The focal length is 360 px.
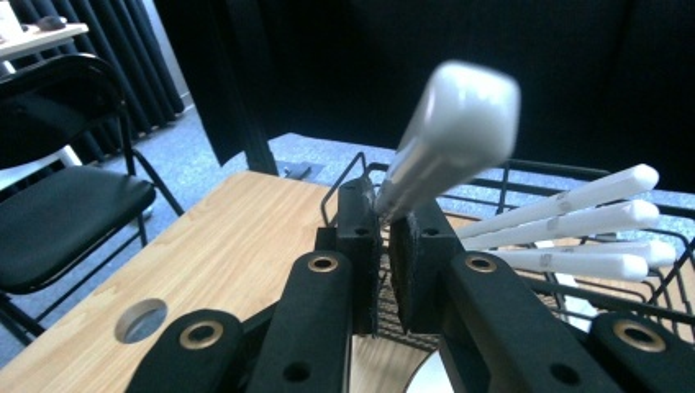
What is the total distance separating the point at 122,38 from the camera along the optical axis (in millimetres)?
1827

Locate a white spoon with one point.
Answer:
[446,130]

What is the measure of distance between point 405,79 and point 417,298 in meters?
1.17

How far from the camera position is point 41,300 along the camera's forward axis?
118.5cm

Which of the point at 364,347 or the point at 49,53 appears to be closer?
the point at 364,347

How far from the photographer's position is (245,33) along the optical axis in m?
1.26

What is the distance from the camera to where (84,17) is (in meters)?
1.69

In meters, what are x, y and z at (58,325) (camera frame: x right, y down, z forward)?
(-0.288, 0.129, 0.352)

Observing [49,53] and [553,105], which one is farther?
[49,53]

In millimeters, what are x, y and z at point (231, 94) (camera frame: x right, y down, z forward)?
(-418, -375, 1297)

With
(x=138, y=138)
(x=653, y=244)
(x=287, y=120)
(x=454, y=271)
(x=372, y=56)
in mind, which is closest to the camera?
(x=454, y=271)

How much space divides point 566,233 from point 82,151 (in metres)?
2.19

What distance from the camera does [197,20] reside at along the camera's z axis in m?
1.12

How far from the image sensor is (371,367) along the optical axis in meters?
0.28

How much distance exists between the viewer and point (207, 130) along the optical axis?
1.33 metres

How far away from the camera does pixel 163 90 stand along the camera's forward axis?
84.07 inches

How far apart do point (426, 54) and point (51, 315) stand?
4.790 feet

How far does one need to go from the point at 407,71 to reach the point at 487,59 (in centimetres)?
24.8
